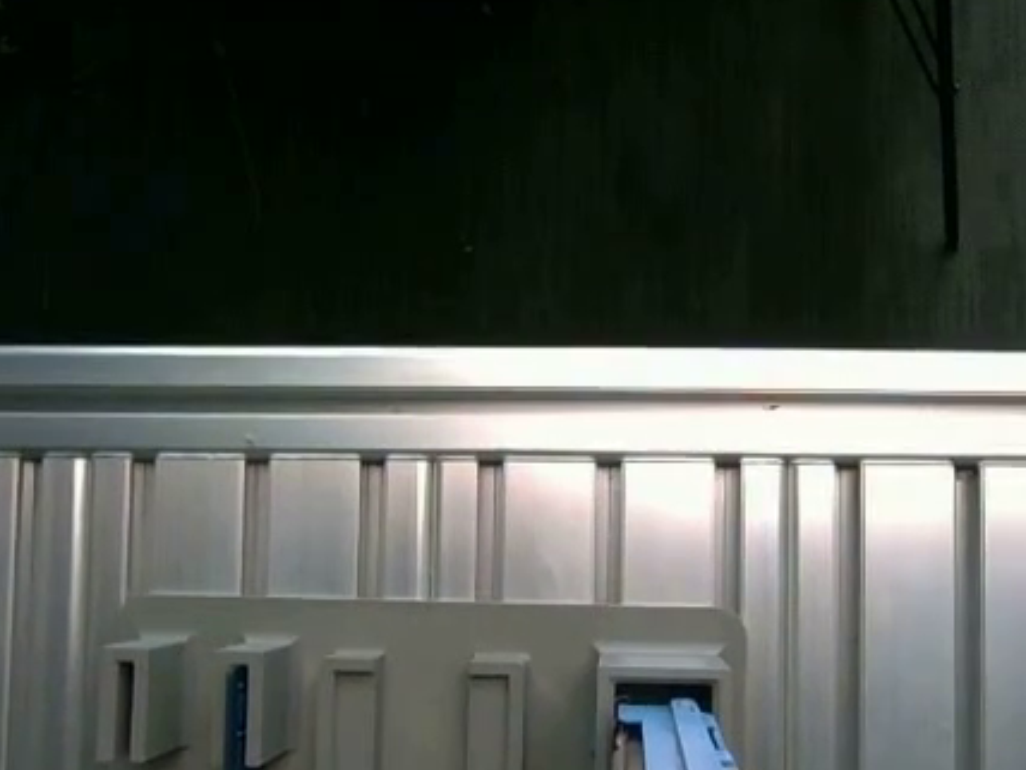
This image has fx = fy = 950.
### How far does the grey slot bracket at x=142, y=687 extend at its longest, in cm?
approx. 3.7 cm

